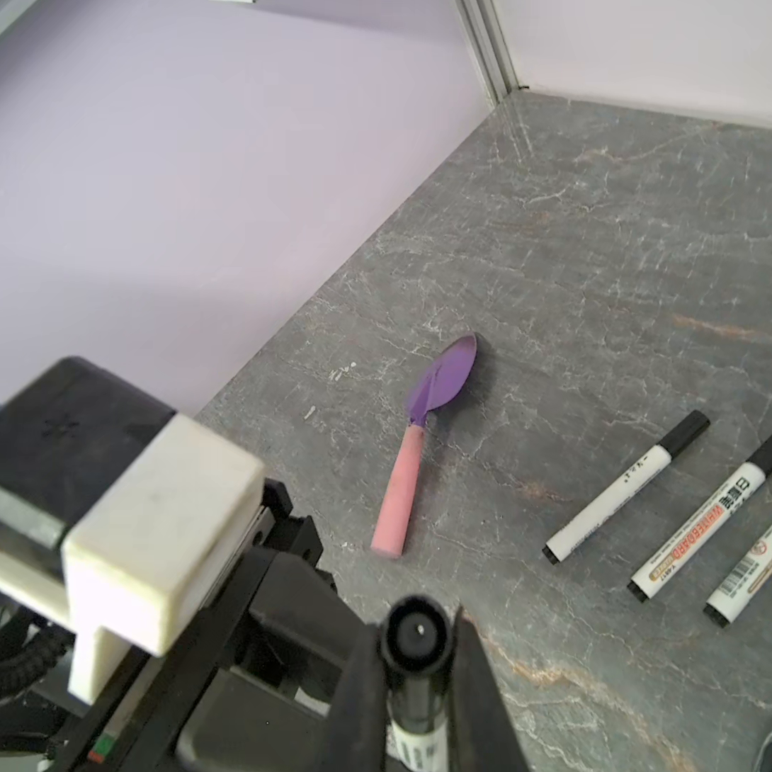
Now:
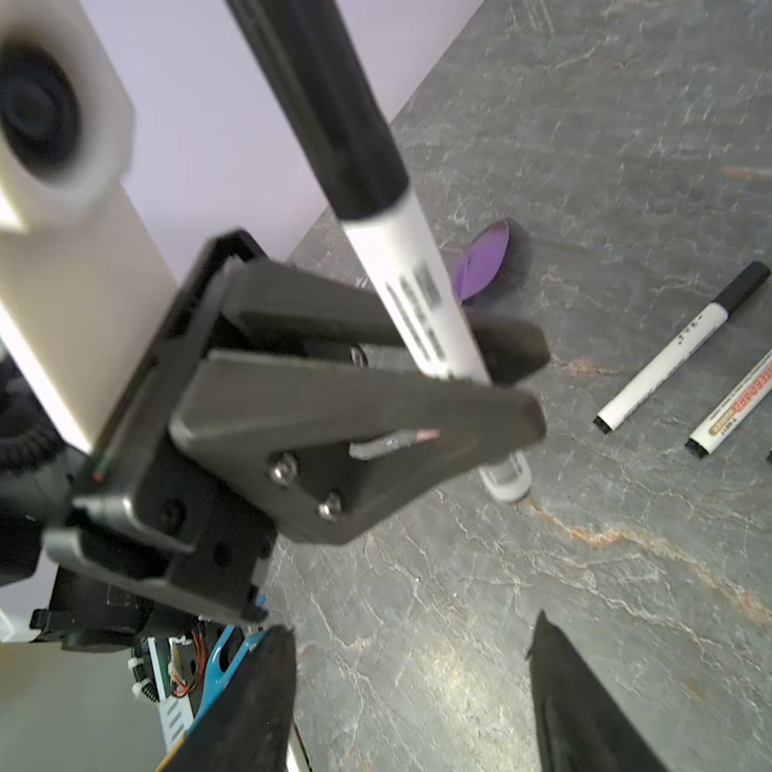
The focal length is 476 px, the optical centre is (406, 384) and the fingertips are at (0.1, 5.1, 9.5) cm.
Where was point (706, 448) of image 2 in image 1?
[646, 593]
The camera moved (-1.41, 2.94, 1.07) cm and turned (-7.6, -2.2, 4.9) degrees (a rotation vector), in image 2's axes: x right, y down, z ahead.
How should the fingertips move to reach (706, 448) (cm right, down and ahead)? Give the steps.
Match in image 1: (646, 593)
Lens distortion: small, but non-square pixels can throw off triangulation
Estimated depth: about 27.5 cm
Right of the camera: about 17.3 cm
Down from the camera: about 3.5 cm
Offset = (right, down, depth) - fingertips = (17.3, 3.5, 27.5) - (0.1, 5.1, 9.5) = (17.2, -1.6, 18.0) cm
If I closed now, would that point be between the fingertips? no
